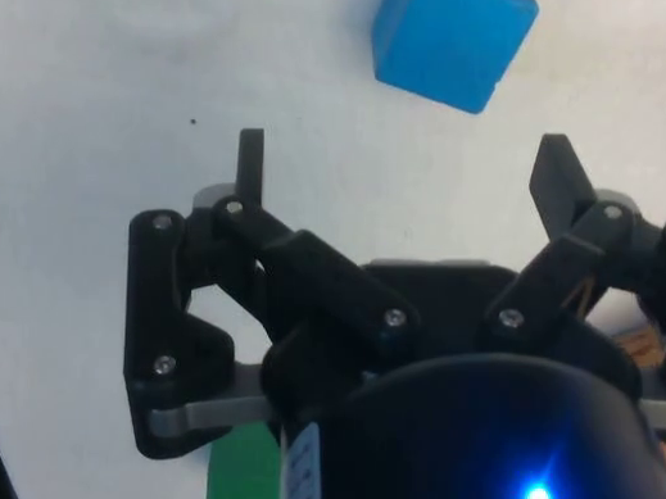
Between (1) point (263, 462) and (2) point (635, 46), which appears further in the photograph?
(1) point (263, 462)

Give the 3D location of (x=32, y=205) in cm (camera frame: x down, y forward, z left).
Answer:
(-2.4, 42.6, 16.5)

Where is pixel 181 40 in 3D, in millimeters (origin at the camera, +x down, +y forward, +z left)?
(-98, 364, 71)

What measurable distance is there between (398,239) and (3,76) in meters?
0.220

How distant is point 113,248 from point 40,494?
270 millimetres

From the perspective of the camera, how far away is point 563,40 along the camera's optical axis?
0.363 meters

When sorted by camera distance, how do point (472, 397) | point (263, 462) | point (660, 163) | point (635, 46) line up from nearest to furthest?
point (472, 397), point (635, 46), point (660, 163), point (263, 462)

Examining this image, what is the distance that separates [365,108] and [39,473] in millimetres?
394

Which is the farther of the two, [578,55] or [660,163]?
[660,163]

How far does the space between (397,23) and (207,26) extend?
3.85 inches

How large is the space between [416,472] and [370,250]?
1.111 feet

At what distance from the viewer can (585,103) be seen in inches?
15.08

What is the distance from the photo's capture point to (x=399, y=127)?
0.392m

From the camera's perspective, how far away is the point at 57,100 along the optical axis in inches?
15.18

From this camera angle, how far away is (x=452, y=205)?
423 millimetres

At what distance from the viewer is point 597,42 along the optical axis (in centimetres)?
36.4

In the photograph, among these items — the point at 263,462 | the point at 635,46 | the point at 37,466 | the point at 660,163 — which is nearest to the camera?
the point at 635,46

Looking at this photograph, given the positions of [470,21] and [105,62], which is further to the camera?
[105,62]

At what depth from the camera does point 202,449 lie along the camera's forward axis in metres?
0.563

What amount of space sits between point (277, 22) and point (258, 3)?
12mm

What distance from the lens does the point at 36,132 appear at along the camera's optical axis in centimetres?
39.7

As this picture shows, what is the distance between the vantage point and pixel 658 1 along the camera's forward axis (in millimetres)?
351

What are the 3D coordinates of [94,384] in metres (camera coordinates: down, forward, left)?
(0.091, 0.521, 0.161)
